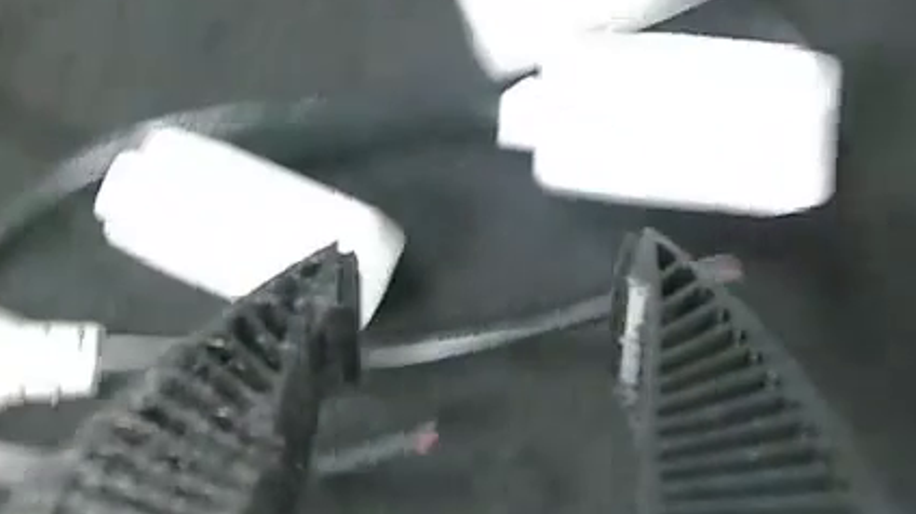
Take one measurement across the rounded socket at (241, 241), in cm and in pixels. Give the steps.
Real size ≈ 2.7 cm
Edge pixels: (218, 297), (274, 163)
Size in the image = √((274 - 218)² + (297 - 163)²) = 145 px
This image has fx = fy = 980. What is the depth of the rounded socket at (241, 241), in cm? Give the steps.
Distance = focal length · real size / size in the image = 980 · 2.7 / 145 = 18.2 cm
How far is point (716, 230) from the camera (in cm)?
19.1
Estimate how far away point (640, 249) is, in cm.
12.8
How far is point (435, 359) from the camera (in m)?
0.194
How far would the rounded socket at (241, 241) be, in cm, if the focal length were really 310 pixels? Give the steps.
Distance = focal length · real size / size in the image = 310 · 2.7 / 145 = 5.8 cm
